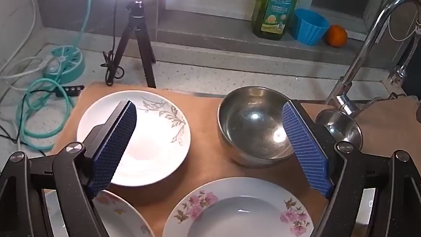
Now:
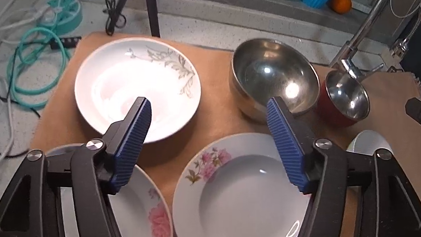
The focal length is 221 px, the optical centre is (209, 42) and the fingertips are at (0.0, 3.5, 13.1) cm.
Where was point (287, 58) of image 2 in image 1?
[274, 103]
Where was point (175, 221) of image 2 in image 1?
out of view
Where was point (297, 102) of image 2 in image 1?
[285, 145]
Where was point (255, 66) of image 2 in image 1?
[242, 113]
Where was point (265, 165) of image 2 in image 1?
[250, 205]
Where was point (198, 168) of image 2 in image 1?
[186, 209]
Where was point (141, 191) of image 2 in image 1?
[134, 227]
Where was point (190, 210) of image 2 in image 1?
out of view
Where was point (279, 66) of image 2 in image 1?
[267, 112]
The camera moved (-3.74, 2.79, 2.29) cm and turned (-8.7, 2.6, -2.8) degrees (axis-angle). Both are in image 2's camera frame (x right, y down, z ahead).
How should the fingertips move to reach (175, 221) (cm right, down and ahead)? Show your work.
Same point in image 1: out of view, so can't triangulate
Estimated depth ≈ 17.4 cm
Right of the camera ≈ -3.5 cm
Down from the camera ≈ 18.7 cm
From the fingertips = (right, down, depth) - fingertips = (-3.5, 18.7, 17.4) - (0.0, 3.5, 13.1) = (-3.5, 15.2, 4.3) cm
Between the fingers? no
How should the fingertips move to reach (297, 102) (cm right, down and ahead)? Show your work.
Same point in image 1: (285, 145)
Lens distortion: large, but it has little effect on this depth
With the camera's turn undone = (285, 145) rotated by (8.7, -2.6, 2.8) degrees = (266, 109)
Parallax in x = 266 - 297 = -31 px
Pixels from centre = 266 - 209 = 57 px
Depth = (focal length · move right - pixels from centre · move ahead) / parallax = (221 · (-3.74) - 57 · 2.29) / (-31) = (-826.54 - 130.53) / (-31) = -957.07 / (-31) = 30.9 cm
Right of the camera ≈ 13.4 cm
Down from the camera ≈ 9.0 cm
From the fingertips = (right, down, depth) - fingertips = (13.4, 9.0, 30.9) - (0.0, 3.5, 13.1) = (13.4, 5.5, 17.8) cm
Between the fingers? no
